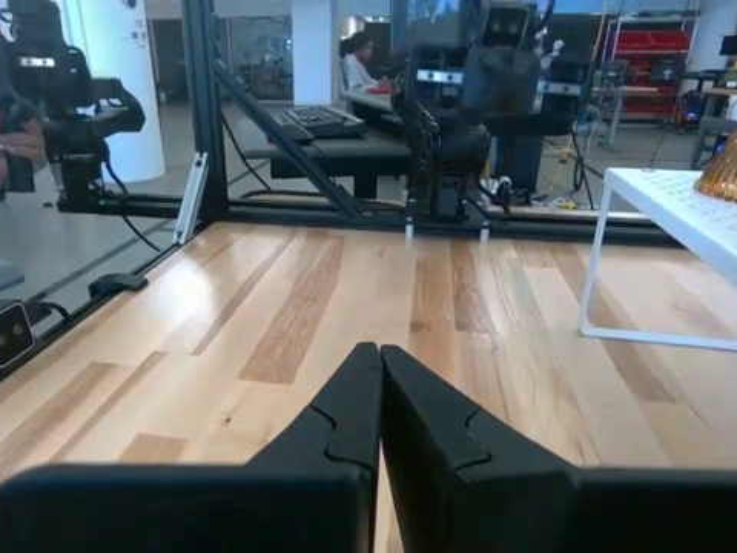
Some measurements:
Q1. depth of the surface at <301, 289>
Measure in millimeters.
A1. ~547 millimeters

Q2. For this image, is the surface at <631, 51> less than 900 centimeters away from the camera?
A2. Yes

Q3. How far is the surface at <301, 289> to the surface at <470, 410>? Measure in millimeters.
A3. ~481 millimeters

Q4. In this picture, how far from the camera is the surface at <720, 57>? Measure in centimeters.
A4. ~409.3 centimeters

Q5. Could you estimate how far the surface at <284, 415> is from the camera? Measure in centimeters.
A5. ~35.4 centimeters

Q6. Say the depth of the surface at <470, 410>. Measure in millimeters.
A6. ~74 millimeters

